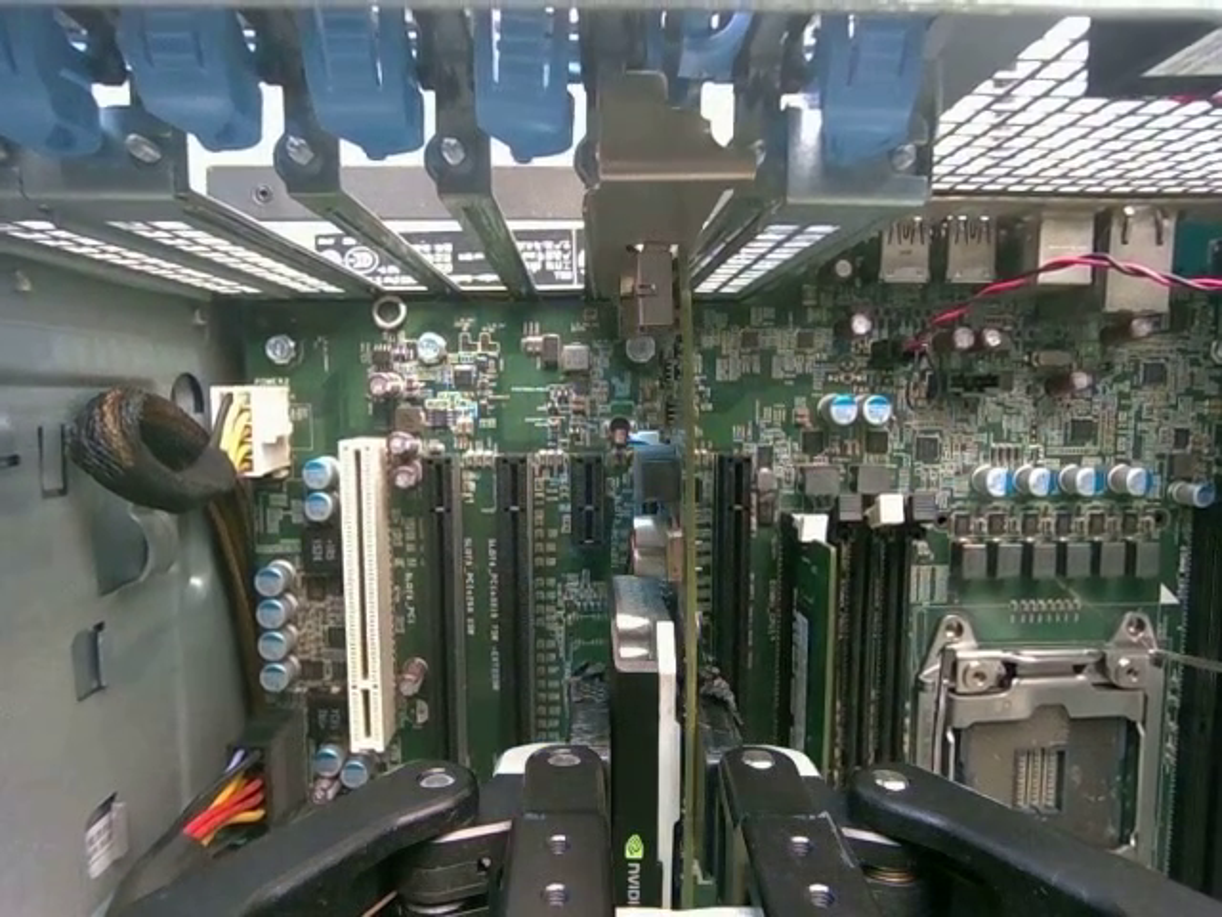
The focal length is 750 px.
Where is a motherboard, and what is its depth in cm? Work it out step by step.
Position in the image: (944, 533)
Edge pixels: (256, 514), (1183, 580)
Apparent size = √((1183 − 256)² + (580 − 514)²) = 929 px
Actual size ≈ 27.4 cm
Distance = focal length × actual size / apparent size = 750 × 27.4 / 929 = 22.1 cm
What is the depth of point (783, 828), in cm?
8.7
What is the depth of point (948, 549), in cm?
22.0
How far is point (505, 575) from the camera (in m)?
0.215
